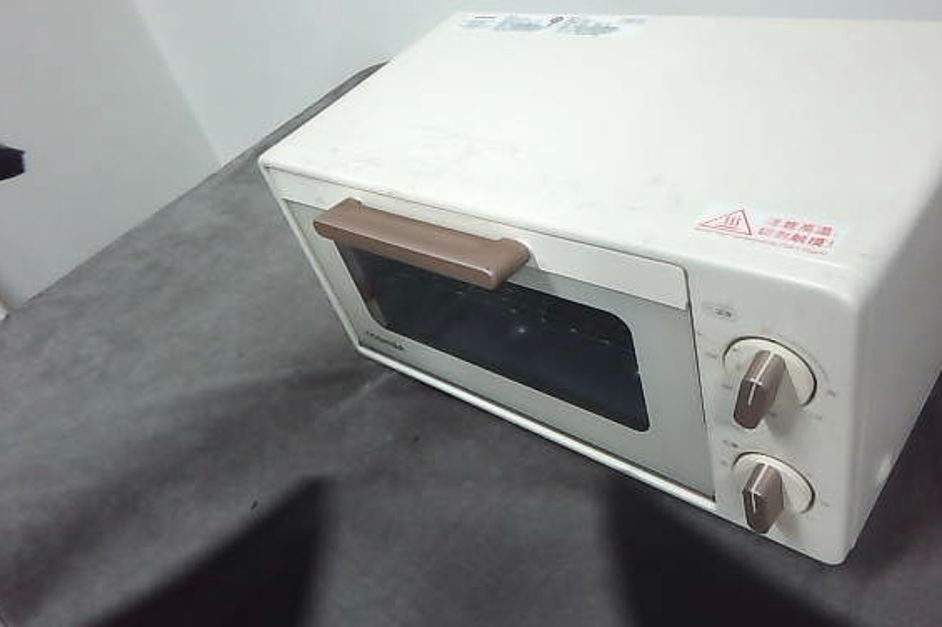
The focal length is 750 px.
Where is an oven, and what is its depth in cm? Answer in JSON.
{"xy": [666, 120], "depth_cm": 37.0}
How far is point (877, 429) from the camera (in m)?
0.328
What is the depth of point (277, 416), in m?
0.596
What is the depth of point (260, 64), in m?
1.307
